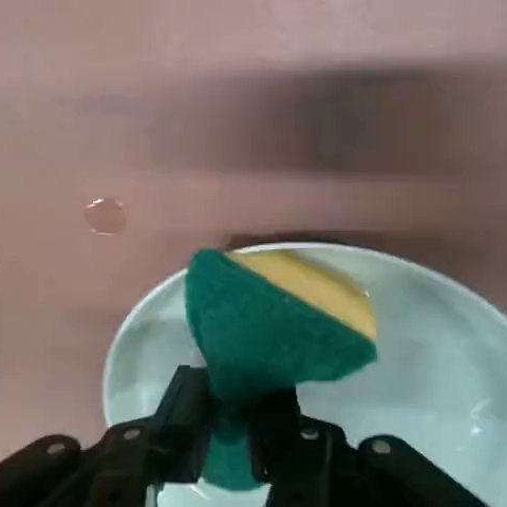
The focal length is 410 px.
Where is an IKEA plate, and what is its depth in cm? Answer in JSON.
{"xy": [470, 371], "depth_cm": 15.0}
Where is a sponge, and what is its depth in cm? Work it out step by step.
Pixel: (268, 329)
Endpoints: (208, 371), (376, 352)
Apparent size = √((376 − 208)² + (371 − 352)²) = 169 px
Physical size ≈ 5.4 cm
Depth = focal length × physical size / apparent size = 410 × 5.4 / 169 = 13.1 cm
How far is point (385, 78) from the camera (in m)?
0.123
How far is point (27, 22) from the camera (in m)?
0.142
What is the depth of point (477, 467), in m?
0.163
